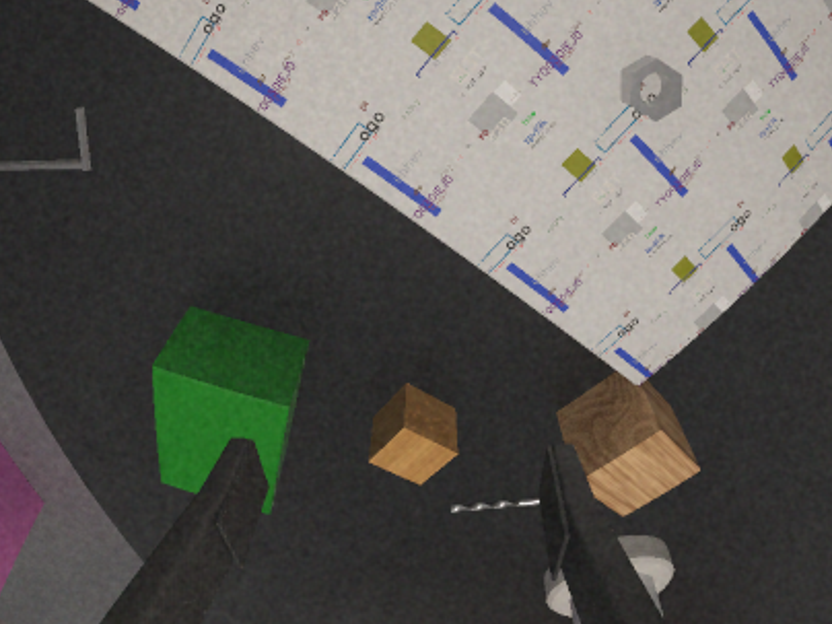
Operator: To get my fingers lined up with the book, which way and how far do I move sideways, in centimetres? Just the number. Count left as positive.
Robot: -3.0
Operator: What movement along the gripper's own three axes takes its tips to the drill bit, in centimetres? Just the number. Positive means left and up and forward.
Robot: (-3.9, -12.5, 8.8)
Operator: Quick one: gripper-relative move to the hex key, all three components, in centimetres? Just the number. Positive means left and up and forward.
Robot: (13.9, 6.6, 7.0)
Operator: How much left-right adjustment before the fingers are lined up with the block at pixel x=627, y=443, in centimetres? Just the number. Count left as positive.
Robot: -8.1
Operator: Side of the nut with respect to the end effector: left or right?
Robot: right
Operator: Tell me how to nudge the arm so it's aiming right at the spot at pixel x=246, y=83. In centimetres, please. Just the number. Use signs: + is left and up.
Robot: (4.6, 8.5)
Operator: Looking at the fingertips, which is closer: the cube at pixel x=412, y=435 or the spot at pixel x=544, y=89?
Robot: cube at pixel x=412, y=435
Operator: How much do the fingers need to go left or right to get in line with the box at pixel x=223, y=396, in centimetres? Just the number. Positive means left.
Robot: 6.5
